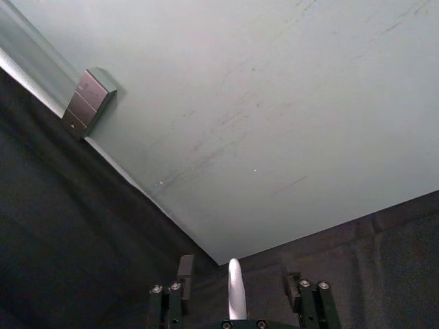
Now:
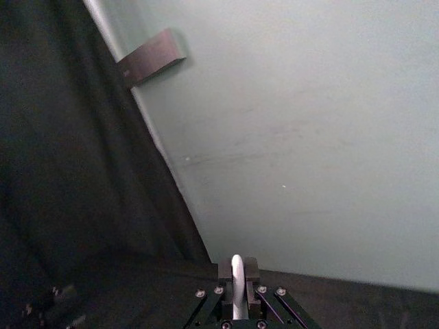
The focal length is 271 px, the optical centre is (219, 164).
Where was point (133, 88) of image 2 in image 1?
[86, 137]
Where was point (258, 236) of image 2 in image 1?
[256, 228]
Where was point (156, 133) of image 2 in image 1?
[124, 171]
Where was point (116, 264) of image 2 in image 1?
[125, 310]
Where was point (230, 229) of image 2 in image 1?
[228, 232]
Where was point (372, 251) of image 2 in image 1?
[363, 196]
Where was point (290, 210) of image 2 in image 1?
[272, 190]
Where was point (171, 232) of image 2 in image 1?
[175, 259]
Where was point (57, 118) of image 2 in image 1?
[22, 193]
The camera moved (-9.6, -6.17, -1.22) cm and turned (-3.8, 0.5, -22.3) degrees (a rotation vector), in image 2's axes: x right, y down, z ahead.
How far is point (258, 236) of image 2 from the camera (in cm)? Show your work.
Match in image 1: (256, 228)
Lens distortion: small
Without the rotation = (256, 228) rotated by (3.8, -0.5, 22.3) degrees = (230, 218)
Parallax in x = 230 - 258 = -28 px
Pixels from centre = 230 - 219 = 11 px
Depth = (focal length * move right - pixels from centre * move ahead) / parallax = (271 * (-9.6) - 11 * (-1.22)) / (-28) = (-2601.6 - (-13.42)) / (-28) = -2588.18 / (-28) = 92.4 cm
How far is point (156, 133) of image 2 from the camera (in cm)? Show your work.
Match in image 1: (124, 171)
Lens distortion: small
Without the rotation = (124, 171) rotated by (3.8, -0.5, 22.3) degrees = (129, 116)
Parallax in x = 129 - 156 = -27 px
Pixels from centre = 129 - 219 = -90 px
Depth = (focal length * move right - pixels from centre * move ahead) / parallax = (271 * (-9.6) - (-90) * (-1.22)) / (-27) = (-2601.6 - 109.8) / (-27) = -2711.4 / (-27) = 100.4 cm
